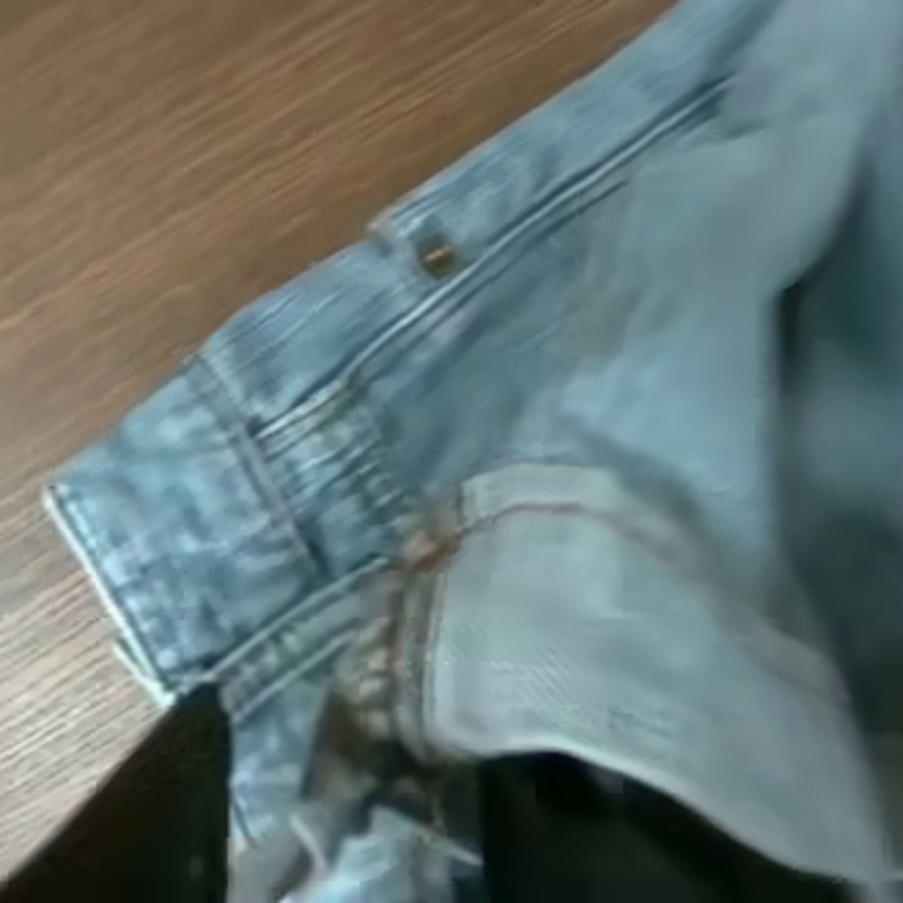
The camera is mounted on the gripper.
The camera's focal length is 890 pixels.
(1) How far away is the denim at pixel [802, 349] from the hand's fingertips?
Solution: 128 millimeters
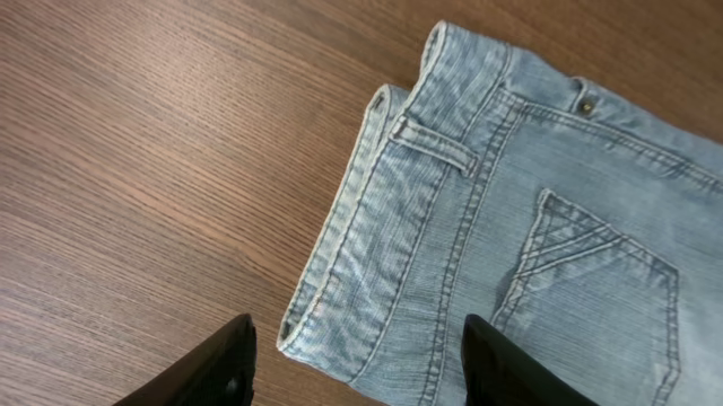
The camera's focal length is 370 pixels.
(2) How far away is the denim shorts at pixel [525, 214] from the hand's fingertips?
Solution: 148 millimeters
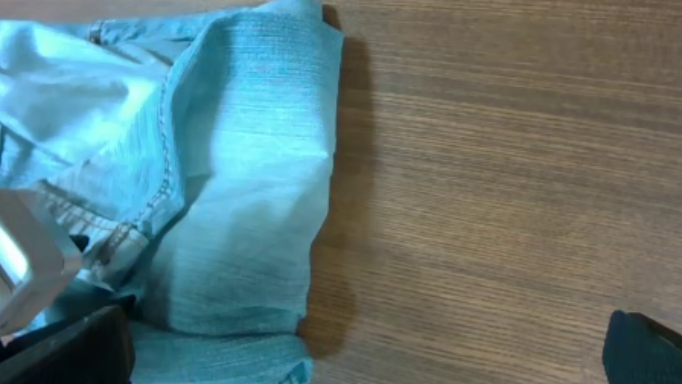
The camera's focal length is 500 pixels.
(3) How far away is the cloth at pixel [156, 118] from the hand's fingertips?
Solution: 253 millimeters
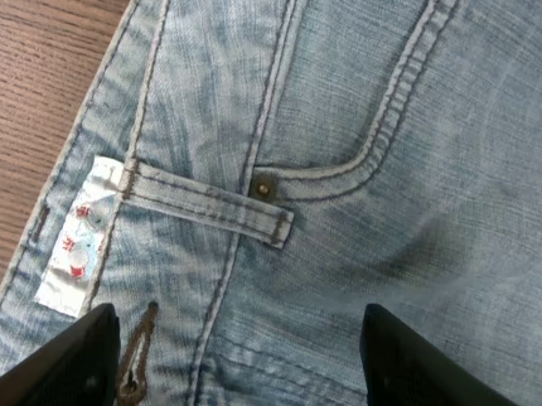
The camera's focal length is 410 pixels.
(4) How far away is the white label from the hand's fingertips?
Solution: 72 millimeters
